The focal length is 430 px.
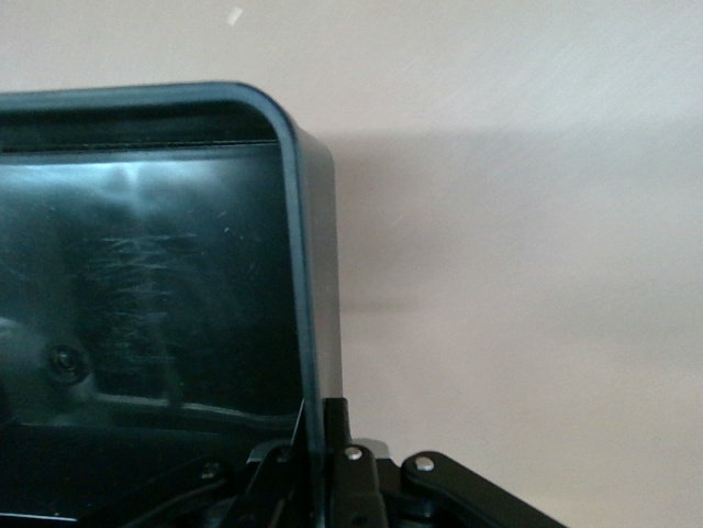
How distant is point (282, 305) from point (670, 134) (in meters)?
0.236

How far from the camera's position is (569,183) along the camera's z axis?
0.253 meters

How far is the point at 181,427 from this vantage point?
0.243 metres

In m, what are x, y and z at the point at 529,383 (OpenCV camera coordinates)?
(0.122, 0.082, 0.294)

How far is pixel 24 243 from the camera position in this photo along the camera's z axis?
0.713ft

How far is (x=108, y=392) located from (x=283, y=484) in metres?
0.187

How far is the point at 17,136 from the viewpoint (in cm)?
15.4

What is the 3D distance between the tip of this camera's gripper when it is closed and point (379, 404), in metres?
0.156

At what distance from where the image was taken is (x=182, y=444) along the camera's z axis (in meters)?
0.241

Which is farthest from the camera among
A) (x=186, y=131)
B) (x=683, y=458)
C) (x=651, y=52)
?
(x=683, y=458)

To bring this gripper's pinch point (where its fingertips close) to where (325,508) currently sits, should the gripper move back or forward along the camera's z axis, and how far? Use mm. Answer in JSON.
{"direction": "back", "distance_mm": 52}

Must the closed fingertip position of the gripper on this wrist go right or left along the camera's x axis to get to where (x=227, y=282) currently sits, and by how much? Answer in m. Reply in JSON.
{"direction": "left", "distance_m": 0.053}

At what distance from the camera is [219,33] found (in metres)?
0.250

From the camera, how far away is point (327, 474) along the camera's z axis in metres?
0.113

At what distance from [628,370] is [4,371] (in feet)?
1.269

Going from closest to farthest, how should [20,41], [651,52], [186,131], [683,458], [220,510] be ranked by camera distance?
[220,510]
[186,131]
[651,52]
[20,41]
[683,458]

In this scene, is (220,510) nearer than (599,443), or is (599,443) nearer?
(220,510)

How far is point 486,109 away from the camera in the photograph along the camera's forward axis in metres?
0.246

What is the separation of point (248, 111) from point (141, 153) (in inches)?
4.35

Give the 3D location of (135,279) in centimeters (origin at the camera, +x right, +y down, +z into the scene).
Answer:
(-11.3, 0.7, 21.9)

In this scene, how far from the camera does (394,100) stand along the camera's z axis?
25.1 cm

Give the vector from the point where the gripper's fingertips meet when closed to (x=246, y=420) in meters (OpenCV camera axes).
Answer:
(-0.049, 0.027, 0.073)

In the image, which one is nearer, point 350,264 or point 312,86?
point 312,86

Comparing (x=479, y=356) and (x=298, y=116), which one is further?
(x=479, y=356)

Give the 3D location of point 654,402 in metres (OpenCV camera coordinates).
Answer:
(0.205, 0.093, 0.287)

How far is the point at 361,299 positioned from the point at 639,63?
0.690ft

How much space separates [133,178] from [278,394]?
0.131 m
